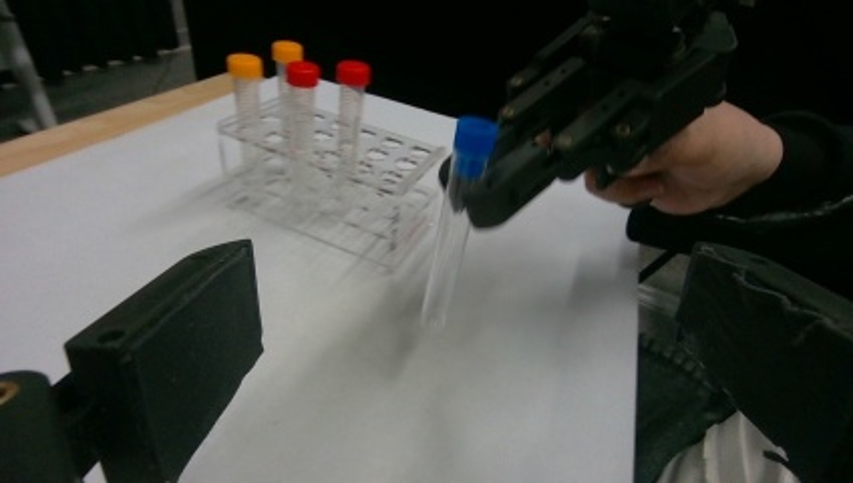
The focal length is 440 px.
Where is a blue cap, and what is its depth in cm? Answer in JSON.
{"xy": [475, 137], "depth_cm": 16.4}
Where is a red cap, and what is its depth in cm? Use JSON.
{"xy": [353, 71], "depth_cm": 28.9}
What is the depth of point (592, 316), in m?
0.318
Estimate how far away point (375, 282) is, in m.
0.315
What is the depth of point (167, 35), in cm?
218.3
